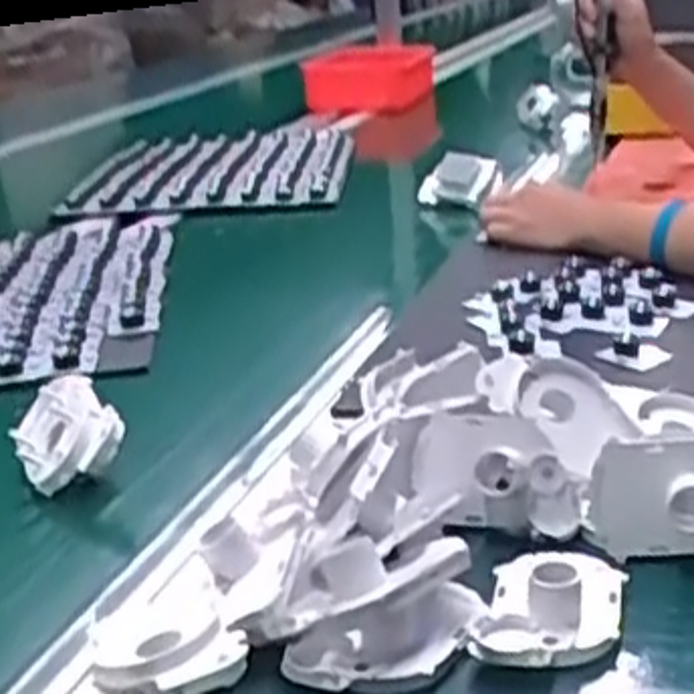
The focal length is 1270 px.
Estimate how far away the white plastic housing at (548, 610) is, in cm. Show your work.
Edge pixels: (468, 630), (621, 630)
Physical span: about 7.7 cm
Apparent span = 621 - 468 = 153 px
Depth = focal length * physical span / apparent span = 1270 * 7.7 / 153 = 63.9 cm
